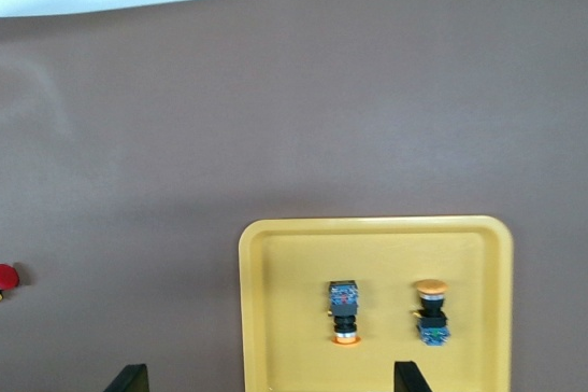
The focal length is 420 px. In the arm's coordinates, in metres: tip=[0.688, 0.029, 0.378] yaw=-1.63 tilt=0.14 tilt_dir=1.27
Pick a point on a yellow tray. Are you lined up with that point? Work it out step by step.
Yellow tray: at (300, 377)
Where the gripper would land: (327, 239)
Gap right in the image ≈ -0.038 m
Gap up in the image ≈ -0.191 m
Image right, in the arm's axes = (cos(yaw), sin(yaw)) = (cos(-1.63), sin(-1.63)) = (-0.059, -0.998)
Image up, in the arm's axes = (-sin(yaw), cos(yaw)) = (0.998, -0.059)
Move = gap right * image right + gap up * image up = -0.038 * (-0.059, -0.998) + (-0.191) * (0.998, -0.059) = (-0.188, 0.049) m
Target = tip + move = (0.688, 0.029) + (-0.188, 0.049) = (0.500, 0.078) m
Length of the move = sqrt((-0.188)^2 + 0.049^2) = 0.194 m
Lined up (within 0.02 m)? 0.194 >= 0.02, so no
